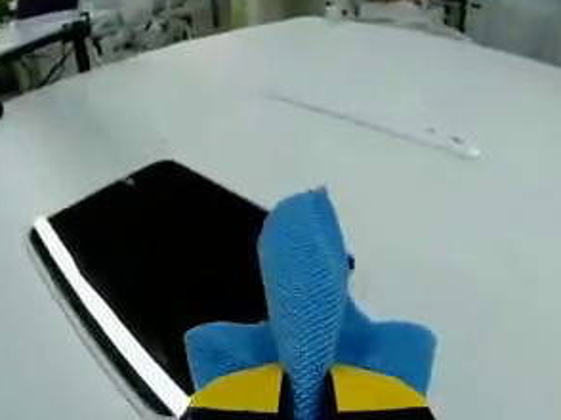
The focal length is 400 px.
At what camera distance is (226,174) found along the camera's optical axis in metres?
0.367

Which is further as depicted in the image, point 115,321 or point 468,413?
point 115,321

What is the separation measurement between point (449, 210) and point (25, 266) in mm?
341

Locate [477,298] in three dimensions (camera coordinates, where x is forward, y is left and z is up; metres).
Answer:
(0.230, -0.125, -0.058)

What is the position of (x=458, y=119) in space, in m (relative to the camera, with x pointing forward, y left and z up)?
(0.460, -0.223, 0.112)

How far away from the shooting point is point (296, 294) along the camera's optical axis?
12.3cm

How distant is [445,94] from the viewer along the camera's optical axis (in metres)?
0.532

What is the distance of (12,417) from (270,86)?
521mm

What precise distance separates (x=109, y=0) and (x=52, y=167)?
4.548 meters

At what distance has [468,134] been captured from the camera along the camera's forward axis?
16.58 inches

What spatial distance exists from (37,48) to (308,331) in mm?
827

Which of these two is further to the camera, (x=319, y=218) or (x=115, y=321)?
(x=115, y=321)

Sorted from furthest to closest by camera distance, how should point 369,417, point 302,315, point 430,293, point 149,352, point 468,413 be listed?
1. point 430,293
2. point 149,352
3. point 468,413
4. point 302,315
5. point 369,417

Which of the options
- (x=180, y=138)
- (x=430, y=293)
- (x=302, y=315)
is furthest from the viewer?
(x=180, y=138)

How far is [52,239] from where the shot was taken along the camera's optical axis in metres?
0.288

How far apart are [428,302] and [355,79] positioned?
443 mm

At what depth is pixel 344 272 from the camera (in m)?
0.135

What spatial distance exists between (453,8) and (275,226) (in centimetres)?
478.1

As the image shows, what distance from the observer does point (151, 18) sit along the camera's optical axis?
3.859 meters

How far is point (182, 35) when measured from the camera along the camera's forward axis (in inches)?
156.52

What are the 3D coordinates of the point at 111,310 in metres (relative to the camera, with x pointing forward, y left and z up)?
(0.230, 0.105, -0.063)

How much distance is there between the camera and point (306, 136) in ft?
1.404

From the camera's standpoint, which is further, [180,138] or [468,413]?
[180,138]
